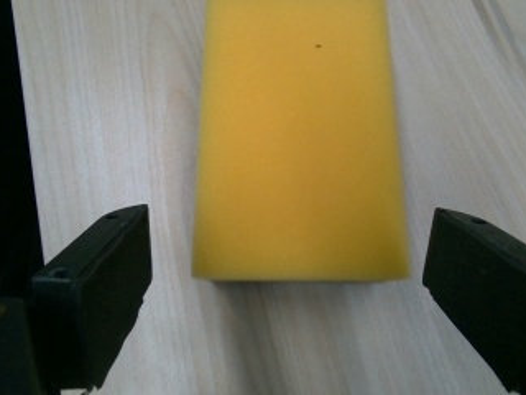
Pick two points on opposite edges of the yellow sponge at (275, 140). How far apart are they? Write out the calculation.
True span ≈ 6.8 cm
Opposite edges: (199, 140), (398, 140)
Span in the image = 398 - 199 = 199 px
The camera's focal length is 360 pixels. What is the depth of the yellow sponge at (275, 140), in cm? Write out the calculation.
Distance from the camera = focal length × true span / span in the image = 360 × 6.8 / 199 = 12.3 cm
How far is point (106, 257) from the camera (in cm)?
7.2
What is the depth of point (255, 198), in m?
0.117
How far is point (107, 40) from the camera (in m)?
0.172
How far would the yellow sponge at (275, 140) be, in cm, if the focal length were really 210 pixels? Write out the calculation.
Distance from the camera = focal length × true span / span in the image = 210 × 6.8 / 199 = 7.2 cm
